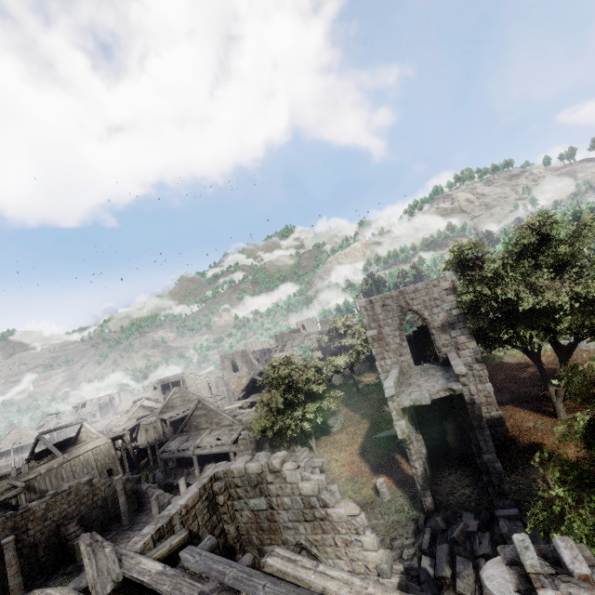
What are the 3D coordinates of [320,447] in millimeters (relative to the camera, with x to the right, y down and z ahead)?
(1727, 11387, 22562)

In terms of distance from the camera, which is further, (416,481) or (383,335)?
(383,335)

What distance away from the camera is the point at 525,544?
466 cm

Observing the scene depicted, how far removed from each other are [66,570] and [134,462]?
66.7ft

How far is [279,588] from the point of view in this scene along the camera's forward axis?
6559 millimetres

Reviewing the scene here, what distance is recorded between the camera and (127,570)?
723 centimetres

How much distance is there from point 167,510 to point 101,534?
22.1 meters

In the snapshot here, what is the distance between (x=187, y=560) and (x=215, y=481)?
388 centimetres

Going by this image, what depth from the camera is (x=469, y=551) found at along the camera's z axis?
11133 mm

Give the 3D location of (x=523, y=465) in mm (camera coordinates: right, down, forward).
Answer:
(11616, 8611, 15266)

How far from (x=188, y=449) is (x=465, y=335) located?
2573 cm

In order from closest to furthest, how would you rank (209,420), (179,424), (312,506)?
(312,506)
(209,420)
(179,424)

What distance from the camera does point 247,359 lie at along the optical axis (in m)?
62.7

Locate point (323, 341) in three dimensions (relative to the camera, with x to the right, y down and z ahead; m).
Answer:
(2.72, 4.71, 31.70)

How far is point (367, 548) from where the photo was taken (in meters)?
9.41

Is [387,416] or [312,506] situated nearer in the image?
[312,506]

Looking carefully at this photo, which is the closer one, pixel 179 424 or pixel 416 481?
pixel 416 481

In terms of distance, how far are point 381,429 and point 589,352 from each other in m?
17.2

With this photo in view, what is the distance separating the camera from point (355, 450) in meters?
21.1

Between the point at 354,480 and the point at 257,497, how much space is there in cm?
984

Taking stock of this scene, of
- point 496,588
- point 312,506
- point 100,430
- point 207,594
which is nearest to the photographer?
point 496,588

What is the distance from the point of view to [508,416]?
19578 mm

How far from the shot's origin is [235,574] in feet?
23.0
